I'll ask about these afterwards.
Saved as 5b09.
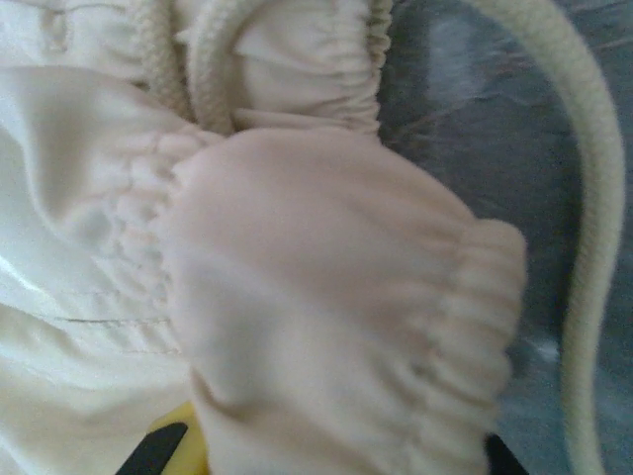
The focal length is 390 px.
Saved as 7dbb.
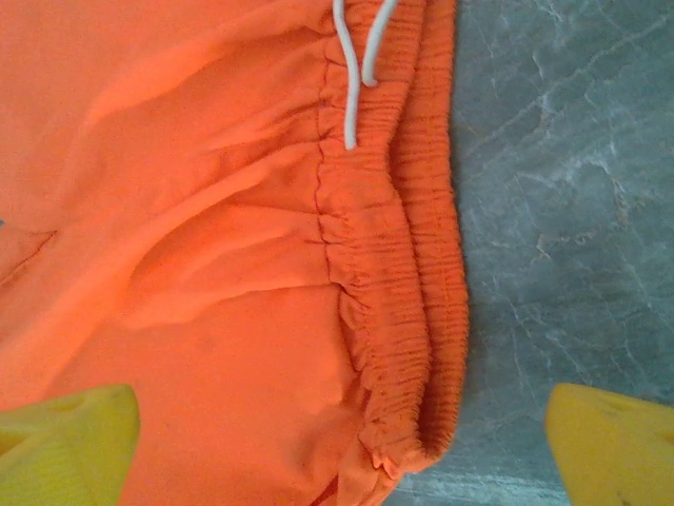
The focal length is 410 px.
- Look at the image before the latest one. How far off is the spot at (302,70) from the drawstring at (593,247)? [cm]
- Approx. 6.5 centimetres
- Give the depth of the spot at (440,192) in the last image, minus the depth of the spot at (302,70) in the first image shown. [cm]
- 10.5 centimetres
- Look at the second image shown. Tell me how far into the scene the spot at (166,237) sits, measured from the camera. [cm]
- Approx. 23.8 centimetres
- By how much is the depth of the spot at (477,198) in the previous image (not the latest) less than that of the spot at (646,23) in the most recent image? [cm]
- 7.2 centimetres
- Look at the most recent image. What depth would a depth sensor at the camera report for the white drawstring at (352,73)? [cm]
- Approx. 18.3 centimetres
